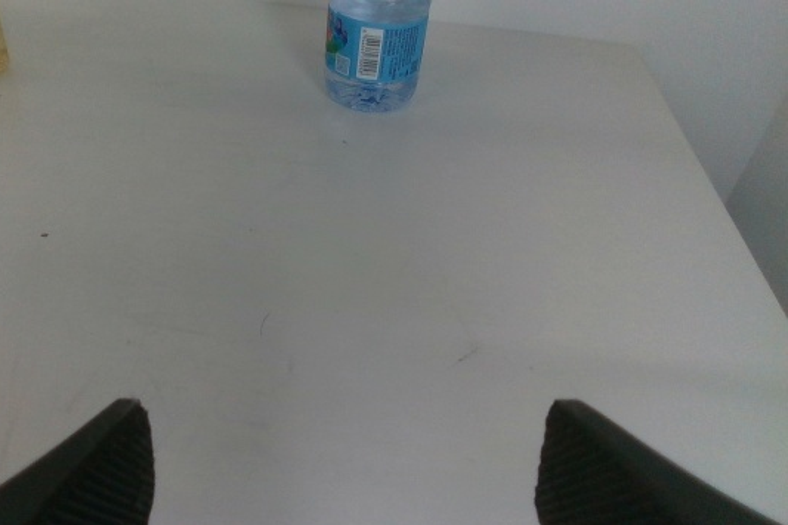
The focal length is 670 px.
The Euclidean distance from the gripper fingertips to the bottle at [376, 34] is 36.6 cm.
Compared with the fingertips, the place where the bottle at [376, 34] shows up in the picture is higher.
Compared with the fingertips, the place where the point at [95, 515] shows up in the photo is lower.
